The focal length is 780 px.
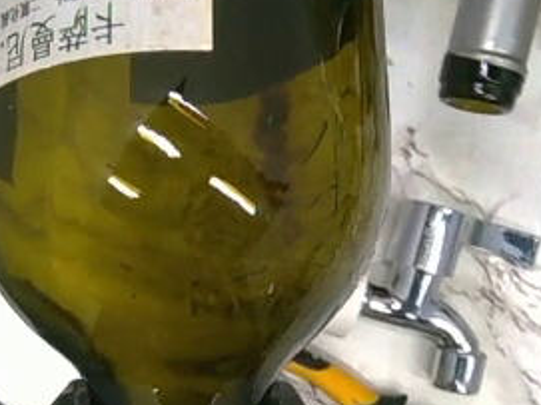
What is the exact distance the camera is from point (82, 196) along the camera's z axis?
0.108m

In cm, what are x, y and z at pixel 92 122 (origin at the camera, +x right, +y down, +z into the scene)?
(-2.4, -1.1, 10.8)

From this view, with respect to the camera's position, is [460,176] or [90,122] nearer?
[90,122]

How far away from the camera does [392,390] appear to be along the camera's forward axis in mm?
363

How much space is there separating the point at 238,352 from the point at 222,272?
0.043ft

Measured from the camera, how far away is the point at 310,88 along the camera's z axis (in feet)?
0.381

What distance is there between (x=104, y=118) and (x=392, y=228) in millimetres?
260

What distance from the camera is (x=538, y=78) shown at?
0.369 meters

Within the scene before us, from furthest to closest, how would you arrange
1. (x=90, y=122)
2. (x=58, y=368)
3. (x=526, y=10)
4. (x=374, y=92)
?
(x=58, y=368) > (x=526, y=10) > (x=374, y=92) > (x=90, y=122)

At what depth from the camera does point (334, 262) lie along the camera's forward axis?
4.73 inches

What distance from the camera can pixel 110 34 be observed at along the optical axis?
0.360ft

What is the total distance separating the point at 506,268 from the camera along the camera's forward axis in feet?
1.205

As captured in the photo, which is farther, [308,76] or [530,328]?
[530,328]

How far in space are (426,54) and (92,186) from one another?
0.285m

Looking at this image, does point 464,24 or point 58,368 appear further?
point 58,368

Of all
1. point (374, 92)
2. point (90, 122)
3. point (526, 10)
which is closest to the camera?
point (90, 122)

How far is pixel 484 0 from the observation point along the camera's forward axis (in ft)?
0.912

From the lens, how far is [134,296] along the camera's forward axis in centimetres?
10.9

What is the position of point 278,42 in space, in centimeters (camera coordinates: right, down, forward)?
(0.1, -2.2, 11.5)

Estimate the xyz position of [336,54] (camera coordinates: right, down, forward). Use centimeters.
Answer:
(1.0, -2.2, 12.1)

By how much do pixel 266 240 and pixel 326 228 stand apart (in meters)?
0.010

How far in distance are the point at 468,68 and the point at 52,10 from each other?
193 mm

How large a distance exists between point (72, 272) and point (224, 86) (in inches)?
1.32
